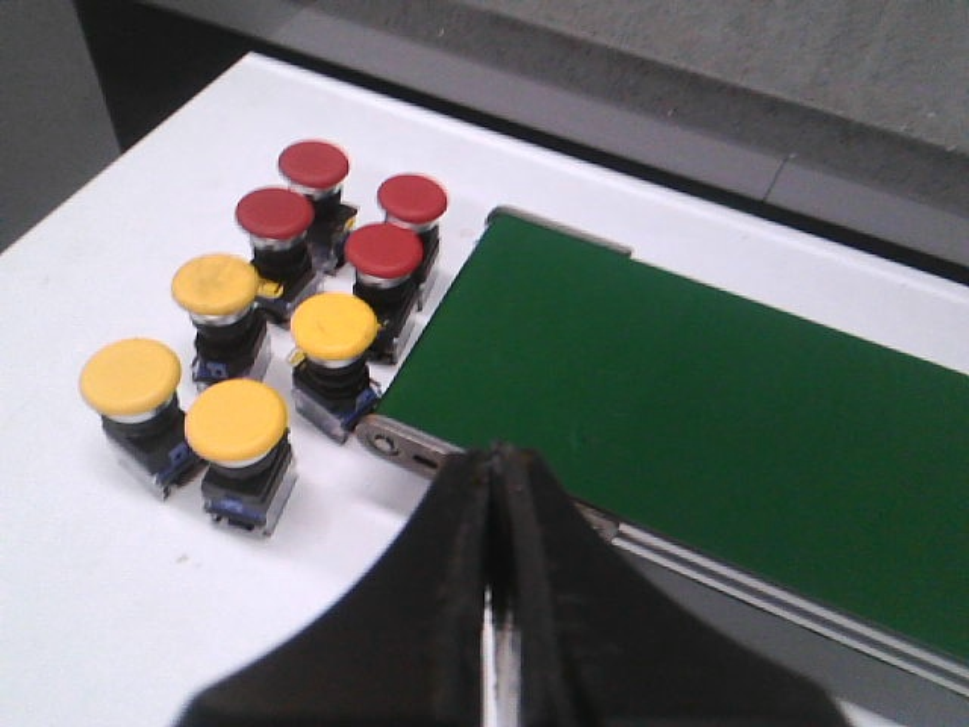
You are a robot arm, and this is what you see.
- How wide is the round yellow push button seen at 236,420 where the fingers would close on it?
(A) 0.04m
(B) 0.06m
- (A)
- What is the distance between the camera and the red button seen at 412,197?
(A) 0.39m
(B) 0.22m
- (A)
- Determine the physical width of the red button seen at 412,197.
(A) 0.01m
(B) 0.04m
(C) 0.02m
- (B)
